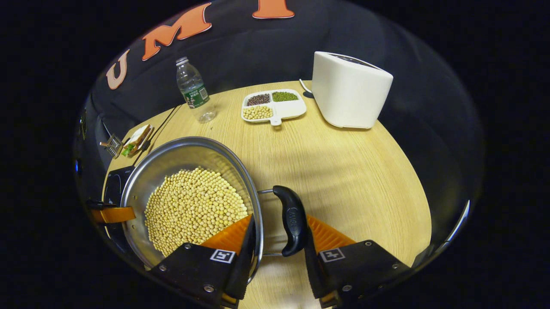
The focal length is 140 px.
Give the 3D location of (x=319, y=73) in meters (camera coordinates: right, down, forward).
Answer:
(0.093, -0.205, 0.234)

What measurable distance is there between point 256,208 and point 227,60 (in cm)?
55.6

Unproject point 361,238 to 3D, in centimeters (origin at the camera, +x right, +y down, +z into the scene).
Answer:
(11.5, 12.4, 13.0)

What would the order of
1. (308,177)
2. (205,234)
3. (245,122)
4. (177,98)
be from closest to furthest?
(205,234) < (308,177) < (245,122) < (177,98)

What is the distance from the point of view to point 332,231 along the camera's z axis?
9.3 centimetres

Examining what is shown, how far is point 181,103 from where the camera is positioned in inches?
18.86

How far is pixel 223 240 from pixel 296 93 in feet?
1.235

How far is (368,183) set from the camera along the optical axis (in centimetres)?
18.0

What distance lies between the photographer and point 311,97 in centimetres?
32.9

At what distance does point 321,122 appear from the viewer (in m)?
0.273

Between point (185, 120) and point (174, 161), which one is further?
point (185, 120)

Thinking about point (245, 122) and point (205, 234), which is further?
point (245, 122)

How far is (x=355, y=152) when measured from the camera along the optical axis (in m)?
0.217

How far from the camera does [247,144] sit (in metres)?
0.257

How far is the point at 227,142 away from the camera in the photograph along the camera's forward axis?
0.268 meters

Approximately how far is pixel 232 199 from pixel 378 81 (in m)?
0.293

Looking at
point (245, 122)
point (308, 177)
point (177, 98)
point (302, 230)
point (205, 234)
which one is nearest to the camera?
point (302, 230)

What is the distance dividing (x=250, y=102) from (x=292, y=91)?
0.396ft

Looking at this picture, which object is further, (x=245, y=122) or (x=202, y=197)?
(x=245, y=122)

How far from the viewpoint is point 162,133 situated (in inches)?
13.21

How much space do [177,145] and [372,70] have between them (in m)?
0.325

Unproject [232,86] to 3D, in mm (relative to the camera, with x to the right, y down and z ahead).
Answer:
(-175, -327, 473)

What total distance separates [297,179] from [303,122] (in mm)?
147
